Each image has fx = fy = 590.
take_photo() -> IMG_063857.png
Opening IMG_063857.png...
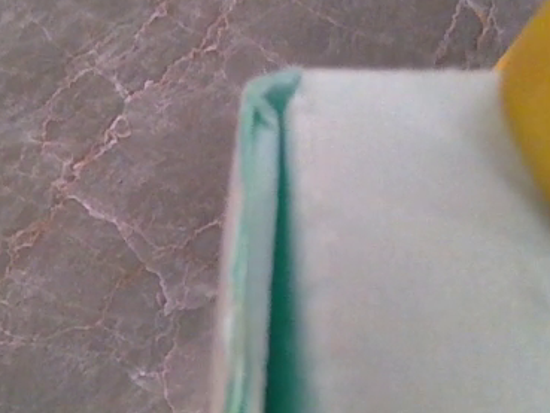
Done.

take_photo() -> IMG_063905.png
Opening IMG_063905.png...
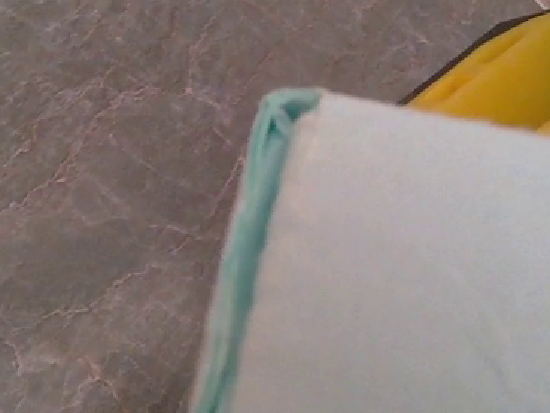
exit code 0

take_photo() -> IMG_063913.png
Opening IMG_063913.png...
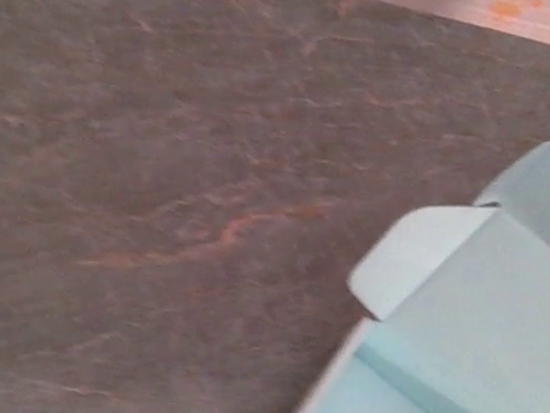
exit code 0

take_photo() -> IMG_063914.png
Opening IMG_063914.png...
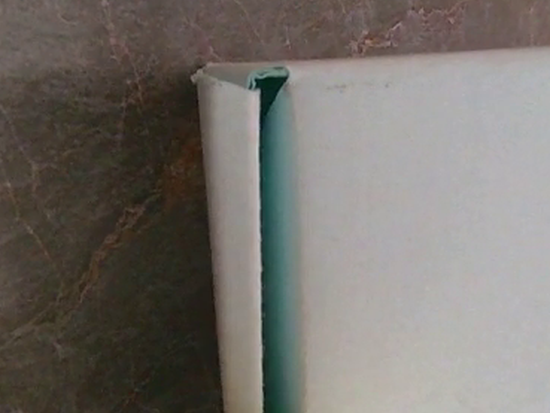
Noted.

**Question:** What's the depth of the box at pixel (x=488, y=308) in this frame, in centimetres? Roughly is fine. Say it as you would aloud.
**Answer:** Eleven centimetres.

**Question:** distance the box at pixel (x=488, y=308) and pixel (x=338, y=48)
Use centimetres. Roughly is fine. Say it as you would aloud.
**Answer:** Seven centimetres.

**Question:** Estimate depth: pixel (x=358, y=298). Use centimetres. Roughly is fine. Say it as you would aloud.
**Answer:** Ten centimetres.

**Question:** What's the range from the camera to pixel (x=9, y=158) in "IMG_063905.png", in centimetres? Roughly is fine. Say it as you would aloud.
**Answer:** Twenty-three centimetres.

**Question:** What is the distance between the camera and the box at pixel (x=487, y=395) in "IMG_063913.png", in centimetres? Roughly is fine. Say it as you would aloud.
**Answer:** Thirty-four centimetres.

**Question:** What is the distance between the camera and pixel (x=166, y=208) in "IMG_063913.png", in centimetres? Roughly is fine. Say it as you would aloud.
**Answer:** Thirty-nine centimetres.

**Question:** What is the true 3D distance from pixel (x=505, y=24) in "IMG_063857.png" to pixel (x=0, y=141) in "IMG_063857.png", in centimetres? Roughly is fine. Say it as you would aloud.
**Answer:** Sixteen centimetres.

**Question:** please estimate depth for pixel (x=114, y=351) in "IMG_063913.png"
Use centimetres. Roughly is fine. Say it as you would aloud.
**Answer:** Thirty-three centimetres.

